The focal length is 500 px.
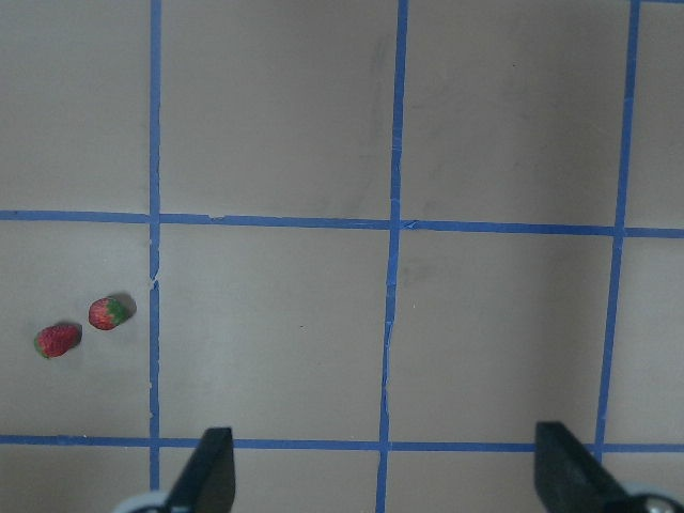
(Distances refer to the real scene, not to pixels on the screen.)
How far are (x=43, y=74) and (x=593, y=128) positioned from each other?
55.2 cm

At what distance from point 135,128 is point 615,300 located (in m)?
0.527

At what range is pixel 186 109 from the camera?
490mm

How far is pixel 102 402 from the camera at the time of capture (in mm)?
520

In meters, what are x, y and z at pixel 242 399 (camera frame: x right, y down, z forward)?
(-0.107, 0.149, 0.525)

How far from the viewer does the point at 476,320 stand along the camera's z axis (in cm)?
52.5

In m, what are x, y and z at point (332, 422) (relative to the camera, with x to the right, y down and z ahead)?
(-0.011, 0.176, 0.532)

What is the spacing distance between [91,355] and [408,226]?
0.355 metres

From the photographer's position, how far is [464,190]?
20.06 inches

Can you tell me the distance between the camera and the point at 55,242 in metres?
0.499

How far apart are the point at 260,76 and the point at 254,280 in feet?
0.669

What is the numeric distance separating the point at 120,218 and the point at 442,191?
327mm

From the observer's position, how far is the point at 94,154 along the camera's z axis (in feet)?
1.610

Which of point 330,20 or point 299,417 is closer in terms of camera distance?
point 330,20

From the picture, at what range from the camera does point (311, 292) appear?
1.690ft

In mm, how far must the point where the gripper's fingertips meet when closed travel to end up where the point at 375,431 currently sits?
396

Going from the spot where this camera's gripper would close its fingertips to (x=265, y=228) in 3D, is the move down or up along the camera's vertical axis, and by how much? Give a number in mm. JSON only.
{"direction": "up", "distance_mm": 89}

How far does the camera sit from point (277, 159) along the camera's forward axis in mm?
499

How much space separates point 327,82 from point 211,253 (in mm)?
208

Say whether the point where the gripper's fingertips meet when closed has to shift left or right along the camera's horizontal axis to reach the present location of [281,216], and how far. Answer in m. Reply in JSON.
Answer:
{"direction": "left", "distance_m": 0.075}

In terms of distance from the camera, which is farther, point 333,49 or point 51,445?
point 51,445

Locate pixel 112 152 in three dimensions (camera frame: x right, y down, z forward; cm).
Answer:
(-22.9, -10.5, 49.1)

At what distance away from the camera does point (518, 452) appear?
544mm

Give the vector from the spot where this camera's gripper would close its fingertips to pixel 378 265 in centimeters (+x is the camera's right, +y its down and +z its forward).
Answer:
(2.4, -5.0, 35.4)
